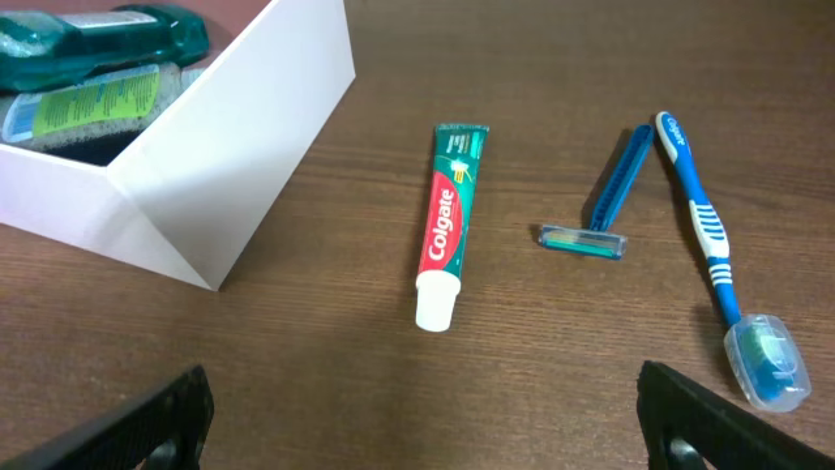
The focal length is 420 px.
1. Should the operator aim the camera further right or left to frame the teal bottle located at (x=59, y=47) in the middle?
left
2. Should a gripper that must stay clear of the toothpaste tube avoid moving right from the teal bottle located at (x=59, y=47), as seen by the camera?
yes
